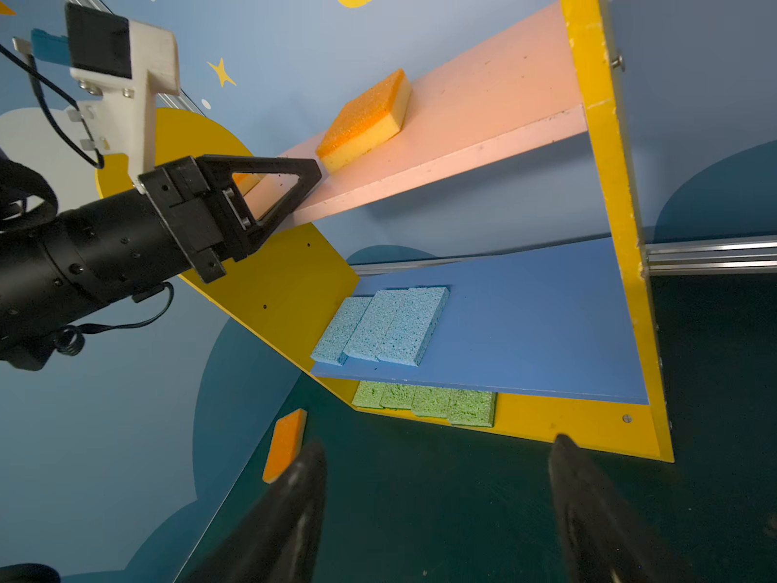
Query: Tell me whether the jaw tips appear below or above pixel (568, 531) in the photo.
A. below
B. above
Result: B.
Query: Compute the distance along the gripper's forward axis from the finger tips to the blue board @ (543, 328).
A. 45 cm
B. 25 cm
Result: B.
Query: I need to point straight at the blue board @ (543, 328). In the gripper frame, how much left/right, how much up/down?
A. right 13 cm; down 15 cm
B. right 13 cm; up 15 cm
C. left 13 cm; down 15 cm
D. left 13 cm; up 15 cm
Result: A.
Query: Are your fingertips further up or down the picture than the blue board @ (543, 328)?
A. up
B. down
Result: B.
